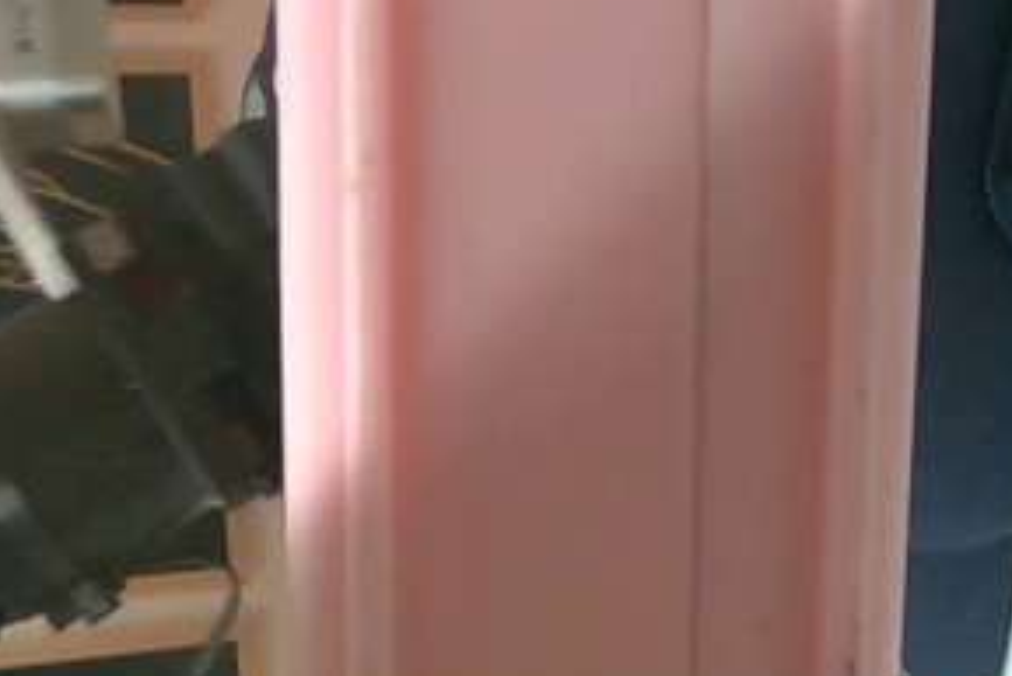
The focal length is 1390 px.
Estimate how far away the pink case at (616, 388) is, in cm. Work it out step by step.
True span ≈ 2.8 cm
Edge pixels: (288, 388), (912, 388)
Apparent span = 912 - 288 = 624 px
Distance = focal length * true span / apparent span = 1390 * 2.8 / 624 = 6.2 cm
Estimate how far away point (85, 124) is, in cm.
29.4
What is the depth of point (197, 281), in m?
0.27
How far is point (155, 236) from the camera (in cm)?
27.1
